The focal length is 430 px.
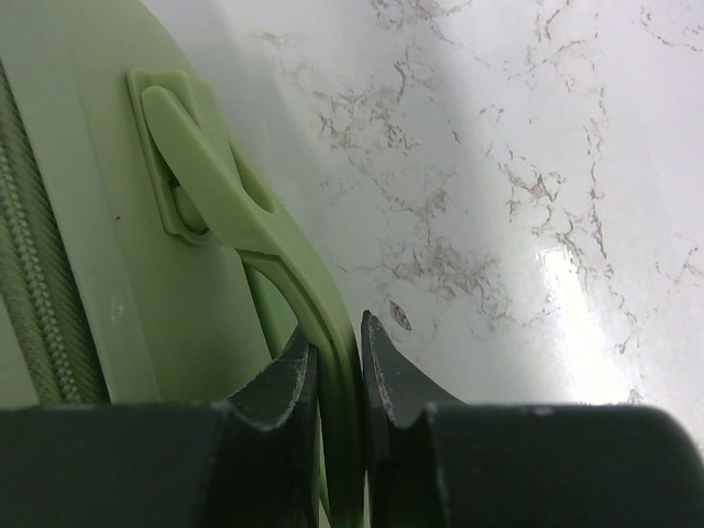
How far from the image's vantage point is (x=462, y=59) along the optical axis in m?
0.157

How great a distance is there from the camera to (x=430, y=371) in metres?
0.181

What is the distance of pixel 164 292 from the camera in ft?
0.362

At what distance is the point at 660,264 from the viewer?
14.7 cm

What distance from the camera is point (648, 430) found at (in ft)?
0.110

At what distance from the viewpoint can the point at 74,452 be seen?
1.29 inches

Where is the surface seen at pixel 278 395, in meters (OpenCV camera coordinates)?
(-0.013, 0.025, 0.081)

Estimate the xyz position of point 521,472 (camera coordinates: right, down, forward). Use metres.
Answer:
(0.013, 0.015, 0.032)

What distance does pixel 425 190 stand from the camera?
16.9cm

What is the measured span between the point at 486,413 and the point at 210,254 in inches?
4.46

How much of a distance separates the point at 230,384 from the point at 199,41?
0.151m

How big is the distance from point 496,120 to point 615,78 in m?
0.039

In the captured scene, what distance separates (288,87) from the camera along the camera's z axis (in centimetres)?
18.0

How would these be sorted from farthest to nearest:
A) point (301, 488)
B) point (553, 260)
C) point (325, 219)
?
point (325, 219)
point (553, 260)
point (301, 488)

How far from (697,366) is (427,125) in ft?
0.423

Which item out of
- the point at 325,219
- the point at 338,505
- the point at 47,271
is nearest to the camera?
the point at 47,271

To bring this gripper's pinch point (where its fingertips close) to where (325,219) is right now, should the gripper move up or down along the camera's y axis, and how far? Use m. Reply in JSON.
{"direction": "up", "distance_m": 0.040}

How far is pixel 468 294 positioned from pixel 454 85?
3.14 inches

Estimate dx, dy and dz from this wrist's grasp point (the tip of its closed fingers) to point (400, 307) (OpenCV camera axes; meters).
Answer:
(0.023, -0.003, 0.032)

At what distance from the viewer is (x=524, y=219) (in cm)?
15.9

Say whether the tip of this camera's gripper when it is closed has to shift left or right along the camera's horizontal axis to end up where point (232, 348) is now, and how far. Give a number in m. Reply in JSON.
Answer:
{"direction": "left", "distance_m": 0.036}

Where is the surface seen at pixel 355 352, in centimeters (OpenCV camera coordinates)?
(0.2, 2.5, 12.1)

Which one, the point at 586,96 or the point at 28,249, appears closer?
the point at 28,249

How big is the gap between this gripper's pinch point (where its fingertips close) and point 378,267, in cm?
4.0

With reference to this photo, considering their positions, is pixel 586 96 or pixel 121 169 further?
pixel 586 96

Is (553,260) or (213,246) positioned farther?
(553,260)

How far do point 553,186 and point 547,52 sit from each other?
46mm
